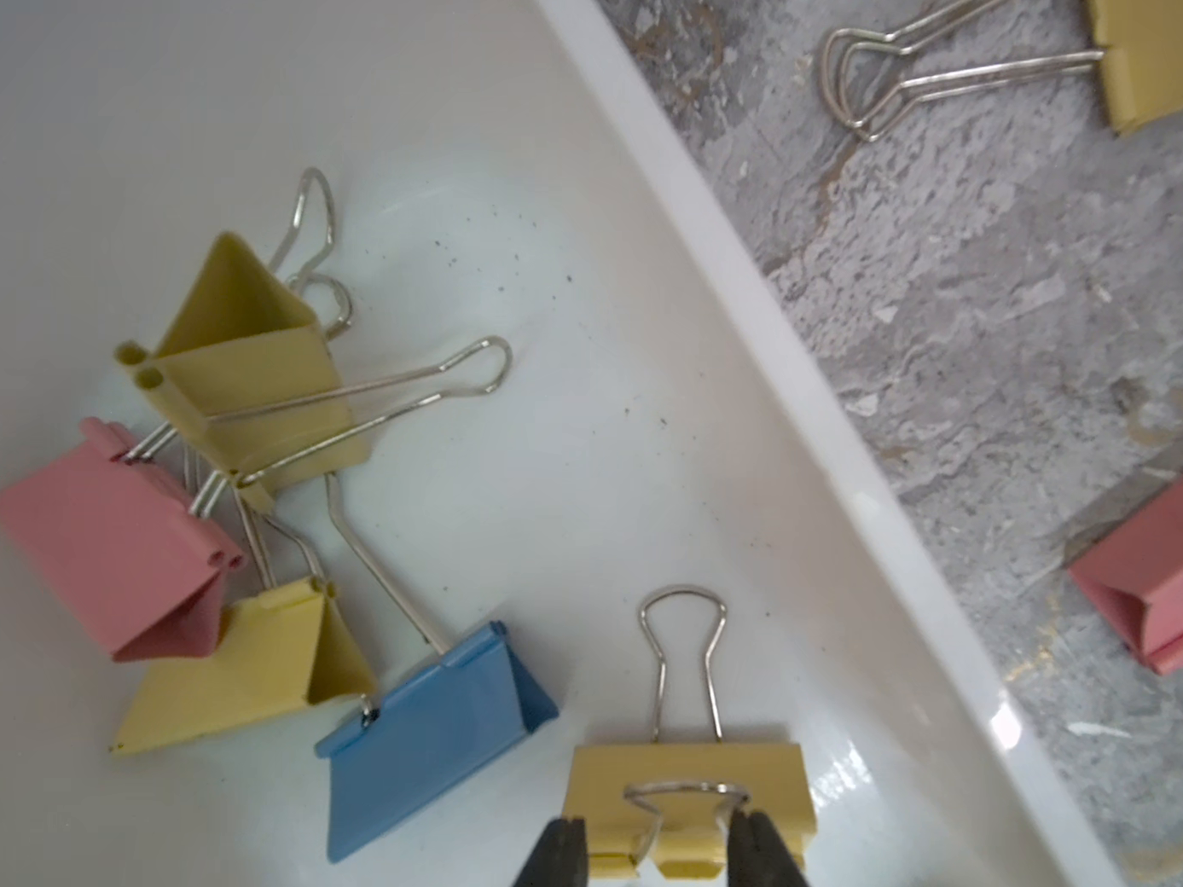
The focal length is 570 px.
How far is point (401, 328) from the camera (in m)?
0.126
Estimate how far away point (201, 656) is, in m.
0.117
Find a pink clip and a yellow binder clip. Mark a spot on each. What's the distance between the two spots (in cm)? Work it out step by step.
Pink clip: pixel (134, 564), depth ≈ 11.2 cm
Yellow binder clip: pixel (640, 787), depth ≈ 12.0 cm
Offset in the image plane ≈ 10.8 cm
Depth offset = 12.0 - 11.2 = 0.8 cm
Straight-line distance = √(offset in the image plane² + depth offset²) = √(10.8² + 0.8²) = 10.8 cm
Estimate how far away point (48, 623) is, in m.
0.125
